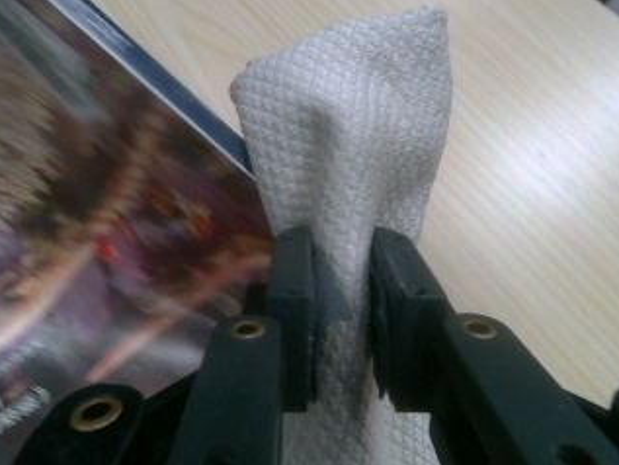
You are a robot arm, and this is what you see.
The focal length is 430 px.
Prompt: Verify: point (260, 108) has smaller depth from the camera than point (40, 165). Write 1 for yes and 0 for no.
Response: 1

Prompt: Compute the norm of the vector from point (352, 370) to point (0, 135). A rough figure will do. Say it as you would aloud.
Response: One hundred forty-five millimetres

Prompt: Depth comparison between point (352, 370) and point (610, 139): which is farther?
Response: Point (610, 139)

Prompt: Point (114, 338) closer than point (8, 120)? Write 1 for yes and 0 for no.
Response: 0

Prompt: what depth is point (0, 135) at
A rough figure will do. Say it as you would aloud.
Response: One hundred forty-six millimetres

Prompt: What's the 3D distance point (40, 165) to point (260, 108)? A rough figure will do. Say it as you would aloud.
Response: One hundred three millimetres

